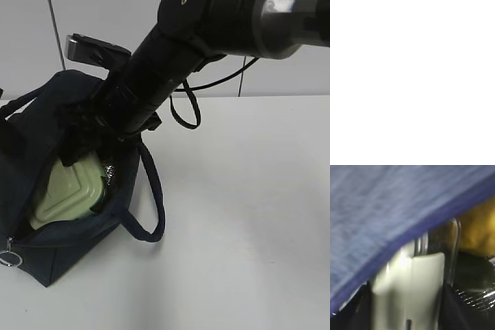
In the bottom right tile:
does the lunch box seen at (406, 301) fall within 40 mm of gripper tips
yes

